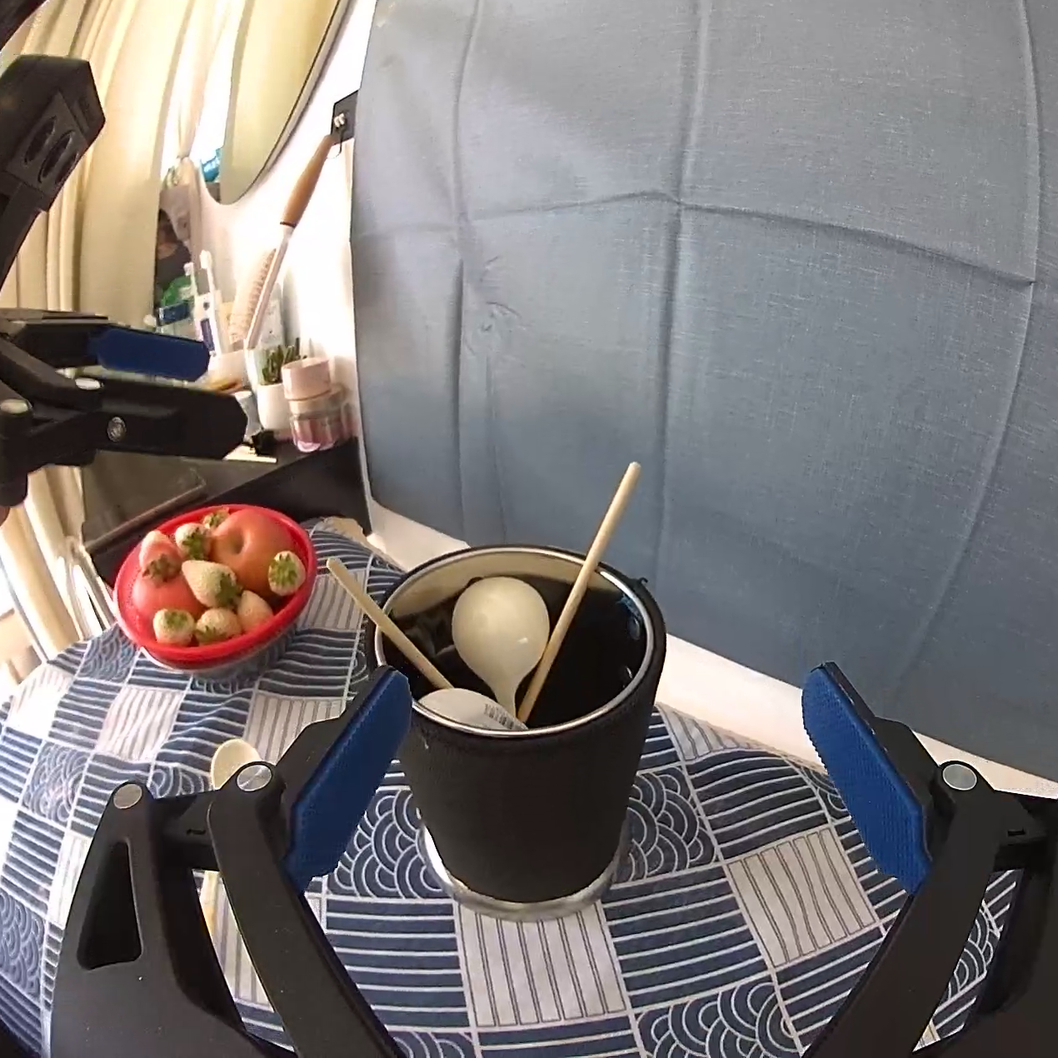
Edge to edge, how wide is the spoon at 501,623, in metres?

The spoon at 501,623 is roughly 0.041 metres across.

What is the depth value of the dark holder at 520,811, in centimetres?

The distance between the lens and the dark holder at 520,811 is 15.4 centimetres.

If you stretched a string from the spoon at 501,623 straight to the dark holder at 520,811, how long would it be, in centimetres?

The dark holder at 520,811 lies at a distance from the spoon at 501,623 of about 8.0 centimetres.

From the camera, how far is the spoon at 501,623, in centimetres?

The spoon at 501,623 has a depth from the camera of 21.0 centimetres.

